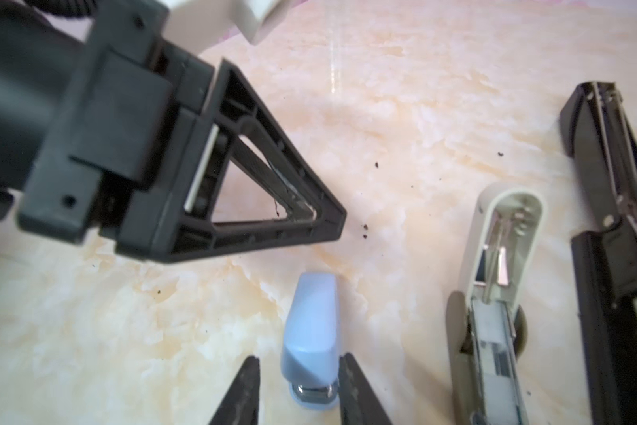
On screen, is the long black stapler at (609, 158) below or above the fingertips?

Above.

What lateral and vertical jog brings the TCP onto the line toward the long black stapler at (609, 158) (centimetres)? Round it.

20 right, then 4 up

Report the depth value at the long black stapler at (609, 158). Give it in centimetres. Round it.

17

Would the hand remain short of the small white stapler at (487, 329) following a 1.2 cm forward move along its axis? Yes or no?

Yes.

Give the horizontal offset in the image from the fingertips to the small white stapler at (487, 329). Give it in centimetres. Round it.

9 right

